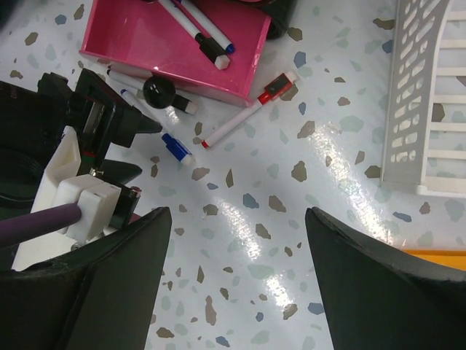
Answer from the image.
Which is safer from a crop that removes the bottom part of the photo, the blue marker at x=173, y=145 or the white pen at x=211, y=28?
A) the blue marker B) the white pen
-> B
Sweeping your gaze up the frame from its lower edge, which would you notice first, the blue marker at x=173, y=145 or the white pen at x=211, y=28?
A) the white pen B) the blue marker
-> B
